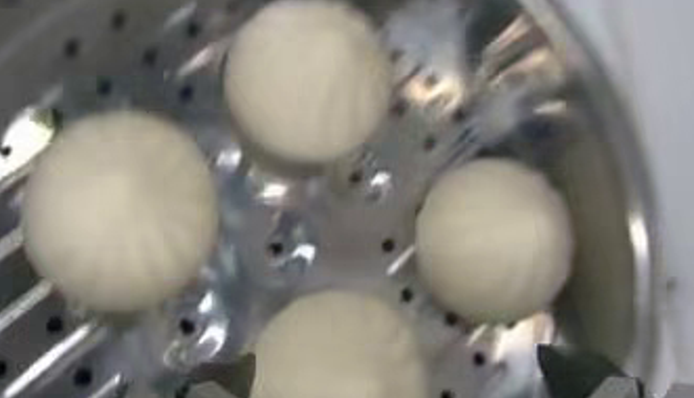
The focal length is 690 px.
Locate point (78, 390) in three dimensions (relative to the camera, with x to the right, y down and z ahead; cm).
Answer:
(-10.4, 7.5, 27.1)

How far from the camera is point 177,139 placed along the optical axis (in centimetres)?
25.8

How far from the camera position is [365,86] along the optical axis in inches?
11.83

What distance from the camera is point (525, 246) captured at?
29.8 cm

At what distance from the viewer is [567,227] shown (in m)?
0.305

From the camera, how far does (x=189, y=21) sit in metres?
0.326

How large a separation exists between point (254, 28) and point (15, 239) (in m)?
0.132

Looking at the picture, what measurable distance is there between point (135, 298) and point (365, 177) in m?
0.123

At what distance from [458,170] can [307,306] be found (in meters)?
0.099

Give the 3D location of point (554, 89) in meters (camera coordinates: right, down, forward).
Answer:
(0.097, -0.051, 0.320)

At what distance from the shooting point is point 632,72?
0.587 meters

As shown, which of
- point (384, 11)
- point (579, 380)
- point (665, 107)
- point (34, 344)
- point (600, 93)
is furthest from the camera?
point (665, 107)

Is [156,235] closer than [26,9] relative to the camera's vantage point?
Yes

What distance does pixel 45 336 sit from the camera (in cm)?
27.3

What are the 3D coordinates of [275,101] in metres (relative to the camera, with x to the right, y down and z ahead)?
(-0.031, -0.042, 0.302)

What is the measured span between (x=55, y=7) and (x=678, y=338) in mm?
469

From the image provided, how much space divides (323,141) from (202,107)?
0.201ft

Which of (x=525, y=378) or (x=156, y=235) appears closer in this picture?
(x=156, y=235)

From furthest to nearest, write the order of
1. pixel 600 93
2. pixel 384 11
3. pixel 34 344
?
pixel 384 11 → pixel 600 93 → pixel 34 344

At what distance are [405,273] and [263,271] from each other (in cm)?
6.6

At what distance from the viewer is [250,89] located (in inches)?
12.10

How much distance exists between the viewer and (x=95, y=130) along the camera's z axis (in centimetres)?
24.8

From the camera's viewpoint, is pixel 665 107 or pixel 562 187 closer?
pixel 562 187
